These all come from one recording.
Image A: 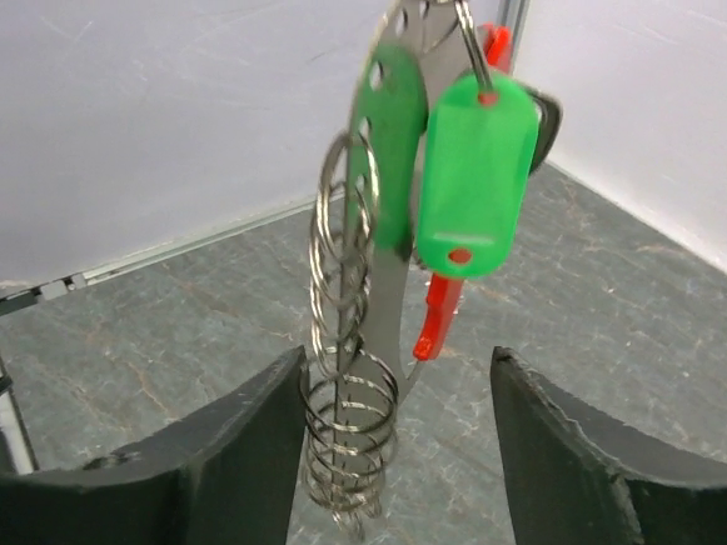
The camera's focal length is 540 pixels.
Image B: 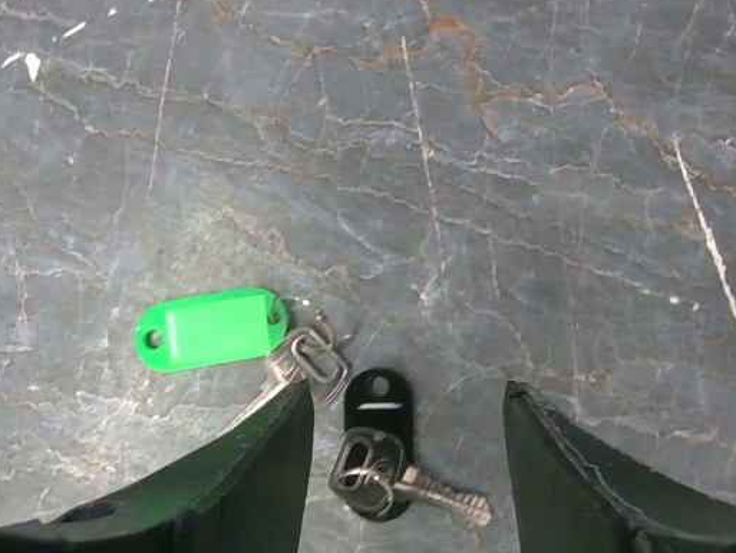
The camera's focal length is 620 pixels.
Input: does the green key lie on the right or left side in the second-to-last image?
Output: right
